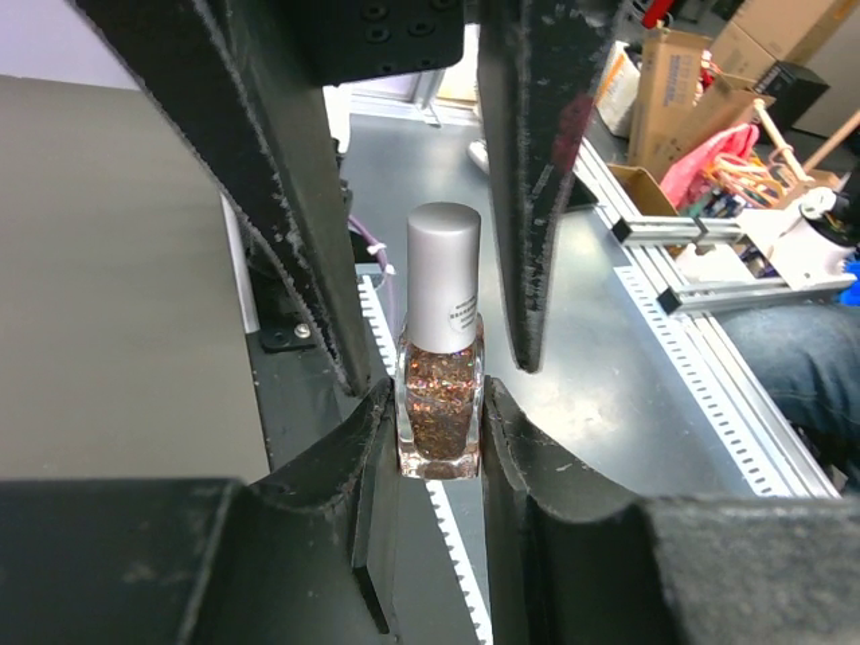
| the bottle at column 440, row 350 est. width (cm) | 1.9 |
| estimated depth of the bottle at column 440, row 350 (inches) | 4.6 |
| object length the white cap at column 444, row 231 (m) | 0.032 |
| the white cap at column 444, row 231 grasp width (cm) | 1.4 |
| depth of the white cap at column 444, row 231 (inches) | 3.9 |
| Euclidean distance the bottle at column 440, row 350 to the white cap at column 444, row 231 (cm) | 2.8 |
